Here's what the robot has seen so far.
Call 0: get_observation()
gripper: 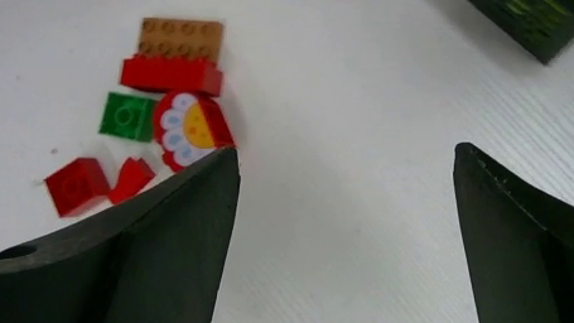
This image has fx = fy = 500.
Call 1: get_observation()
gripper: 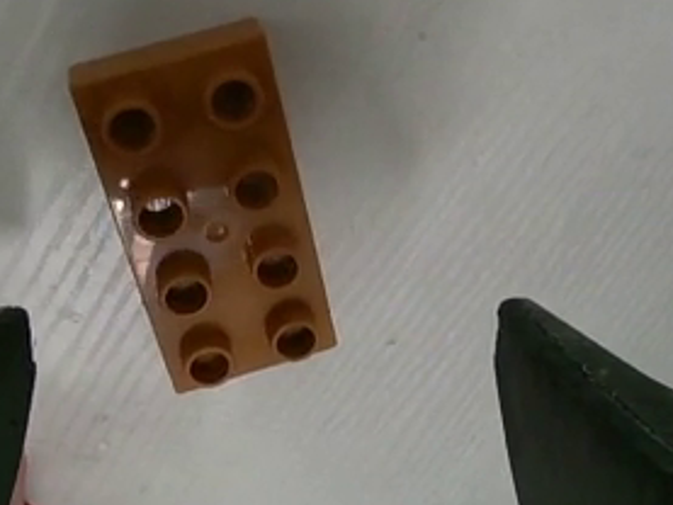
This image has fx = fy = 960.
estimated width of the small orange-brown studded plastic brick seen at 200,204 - 3.0 centimetres
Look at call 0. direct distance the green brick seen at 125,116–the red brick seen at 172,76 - 5.1 centimetres
